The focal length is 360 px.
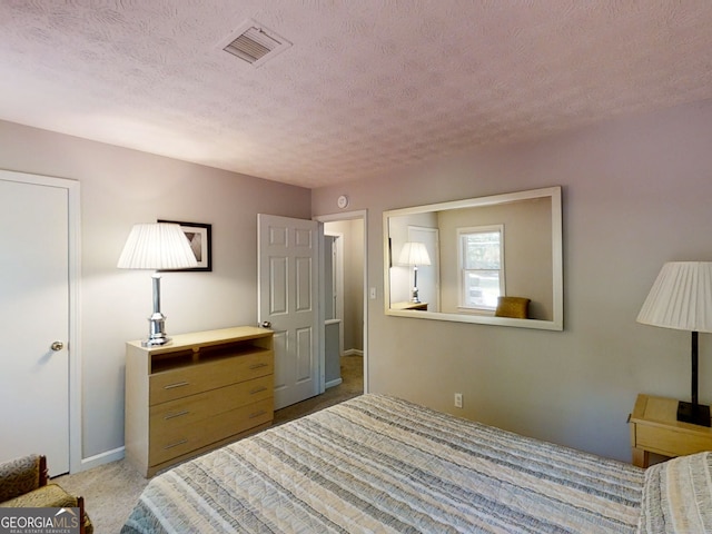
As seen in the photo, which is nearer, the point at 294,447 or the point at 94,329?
the point at 294,447

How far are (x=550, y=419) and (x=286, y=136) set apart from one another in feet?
8.97

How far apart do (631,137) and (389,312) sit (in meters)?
2.22

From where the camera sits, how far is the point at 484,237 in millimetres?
2857

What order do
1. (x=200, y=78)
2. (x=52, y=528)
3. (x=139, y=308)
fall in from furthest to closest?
(x=139, y=308), (x=200, y=78), (x=52, y=528)

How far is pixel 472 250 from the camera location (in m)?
2.93

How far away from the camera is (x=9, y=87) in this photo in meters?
1.82

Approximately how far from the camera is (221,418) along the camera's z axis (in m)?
2.79

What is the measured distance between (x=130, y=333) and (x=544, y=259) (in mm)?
3150

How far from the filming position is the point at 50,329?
240cm

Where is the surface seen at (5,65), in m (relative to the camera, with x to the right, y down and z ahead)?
(-1.59, -0.91, 1.62)

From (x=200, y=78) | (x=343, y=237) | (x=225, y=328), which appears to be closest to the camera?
(x=200, y=78)

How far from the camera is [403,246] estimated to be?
338 centimetres

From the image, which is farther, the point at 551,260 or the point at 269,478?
the point at 551,260

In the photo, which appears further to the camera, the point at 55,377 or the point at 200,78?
the point at 55,377

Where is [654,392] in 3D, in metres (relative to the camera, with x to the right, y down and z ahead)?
(1.80, 0.76, 2.16)

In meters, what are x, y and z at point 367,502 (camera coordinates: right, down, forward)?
(0.04, 0.81, 1.23)

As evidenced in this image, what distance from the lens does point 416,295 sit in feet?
10.8

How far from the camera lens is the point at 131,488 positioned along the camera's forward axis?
2.31 meters

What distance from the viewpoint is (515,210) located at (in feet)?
8.83

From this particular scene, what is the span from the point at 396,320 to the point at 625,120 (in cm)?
227

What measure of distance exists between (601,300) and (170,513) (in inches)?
101

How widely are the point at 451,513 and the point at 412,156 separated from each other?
252 cm
